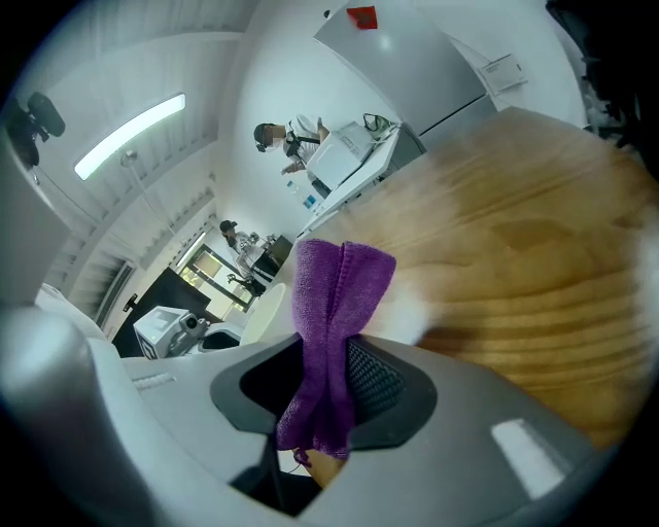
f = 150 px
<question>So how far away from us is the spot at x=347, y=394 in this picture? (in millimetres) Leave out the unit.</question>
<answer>88</answer>
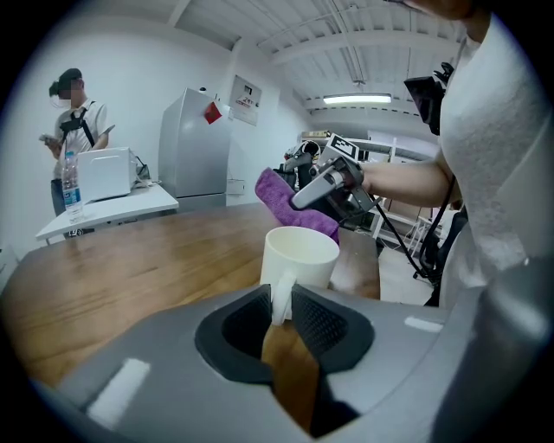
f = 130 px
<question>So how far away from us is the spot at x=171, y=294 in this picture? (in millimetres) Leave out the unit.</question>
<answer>140</answer>
